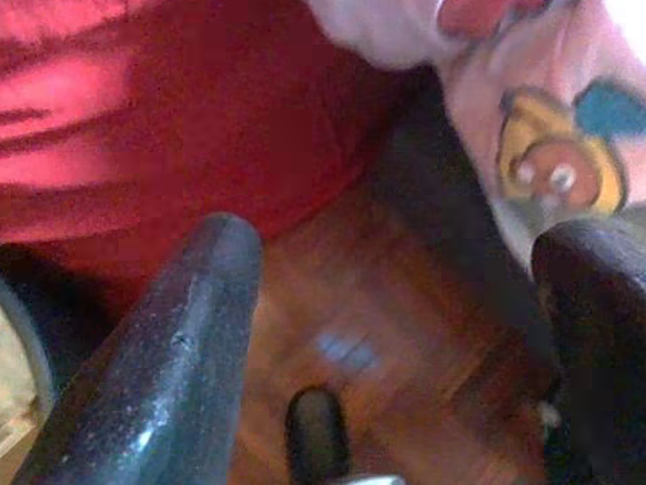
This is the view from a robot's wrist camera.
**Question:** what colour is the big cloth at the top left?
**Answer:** it's red.

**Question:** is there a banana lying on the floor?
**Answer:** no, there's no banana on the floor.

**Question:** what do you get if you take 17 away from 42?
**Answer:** 42 minus 17 is 25.

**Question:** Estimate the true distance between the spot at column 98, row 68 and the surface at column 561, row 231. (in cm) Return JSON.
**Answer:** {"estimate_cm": 22.9}

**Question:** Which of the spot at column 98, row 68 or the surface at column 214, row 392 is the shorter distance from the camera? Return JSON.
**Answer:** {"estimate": "surface at column 214, row 392"}

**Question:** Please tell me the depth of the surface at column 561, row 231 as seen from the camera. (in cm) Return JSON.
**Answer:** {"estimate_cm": 9.2}

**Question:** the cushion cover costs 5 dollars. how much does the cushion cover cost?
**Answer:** 5 dollars

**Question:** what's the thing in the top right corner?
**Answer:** it's a pale pink fabric with colourful cartoon-like prints on it.

